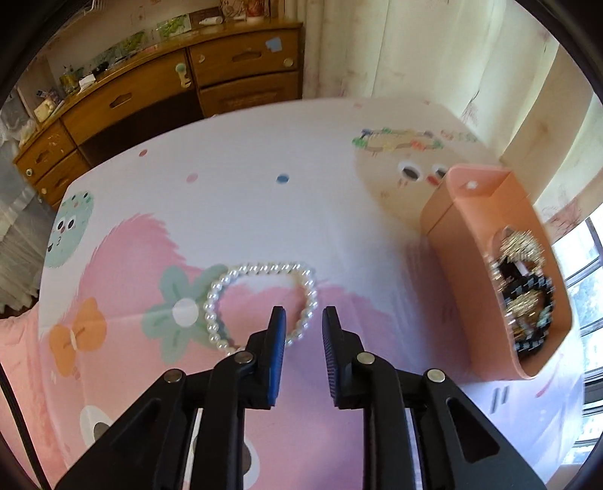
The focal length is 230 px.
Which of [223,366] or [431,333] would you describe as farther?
[431,333]

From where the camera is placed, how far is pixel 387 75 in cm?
27.7

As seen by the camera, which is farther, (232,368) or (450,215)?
(450,215)

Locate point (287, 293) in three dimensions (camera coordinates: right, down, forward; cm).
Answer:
(-0.8, 2.5, 15.3)

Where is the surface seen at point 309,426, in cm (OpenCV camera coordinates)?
(0.5, 10.5, 11.5)

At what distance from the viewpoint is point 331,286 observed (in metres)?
0.155

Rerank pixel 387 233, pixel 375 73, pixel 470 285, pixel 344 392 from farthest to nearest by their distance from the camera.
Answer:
pixel 375 73
pixel 387 233
pixel 470 285
pixel 344 392

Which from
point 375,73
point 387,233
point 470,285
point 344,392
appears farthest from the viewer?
point 375,73

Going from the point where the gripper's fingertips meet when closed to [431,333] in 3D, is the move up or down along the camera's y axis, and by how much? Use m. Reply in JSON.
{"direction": "down", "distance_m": 0.021}

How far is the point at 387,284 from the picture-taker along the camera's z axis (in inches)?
6.13

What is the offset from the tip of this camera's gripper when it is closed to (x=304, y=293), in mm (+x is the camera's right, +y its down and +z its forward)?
(3, -10, 23)

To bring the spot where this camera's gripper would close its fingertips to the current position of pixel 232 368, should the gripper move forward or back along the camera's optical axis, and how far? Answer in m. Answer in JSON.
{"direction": "back", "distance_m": 0.060}

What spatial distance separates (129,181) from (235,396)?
26.3 centimetres

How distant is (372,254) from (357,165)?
95mm

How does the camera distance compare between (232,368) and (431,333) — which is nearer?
(232,368)

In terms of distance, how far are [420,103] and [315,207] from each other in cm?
30.8

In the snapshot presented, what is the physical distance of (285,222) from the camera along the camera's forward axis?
178 millimetres

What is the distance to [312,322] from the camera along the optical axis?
145mm

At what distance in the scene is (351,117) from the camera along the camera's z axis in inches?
9.79

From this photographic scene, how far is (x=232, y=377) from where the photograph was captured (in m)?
0.066

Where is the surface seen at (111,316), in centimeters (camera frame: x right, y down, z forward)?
(-15.7, 5.1, 14.0)

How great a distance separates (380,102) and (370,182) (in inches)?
7.29

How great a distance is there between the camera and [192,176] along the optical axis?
0.202 meters

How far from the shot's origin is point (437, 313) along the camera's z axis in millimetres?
145

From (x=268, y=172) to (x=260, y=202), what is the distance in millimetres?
37

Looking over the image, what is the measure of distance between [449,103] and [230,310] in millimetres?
470

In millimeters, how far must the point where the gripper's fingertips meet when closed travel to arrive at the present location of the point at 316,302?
23
